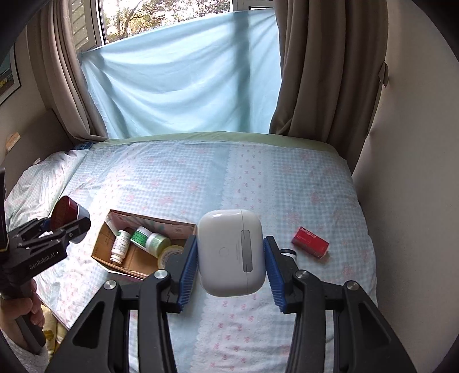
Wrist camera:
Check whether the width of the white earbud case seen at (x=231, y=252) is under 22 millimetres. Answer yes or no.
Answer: no
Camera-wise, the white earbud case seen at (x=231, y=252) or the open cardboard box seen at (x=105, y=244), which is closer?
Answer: That would be the white earbud case.
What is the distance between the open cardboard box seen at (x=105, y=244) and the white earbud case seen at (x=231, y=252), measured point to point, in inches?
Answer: Estimated: 21.1 inches.
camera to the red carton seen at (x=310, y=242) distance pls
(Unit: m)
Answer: About 0.432 metres.
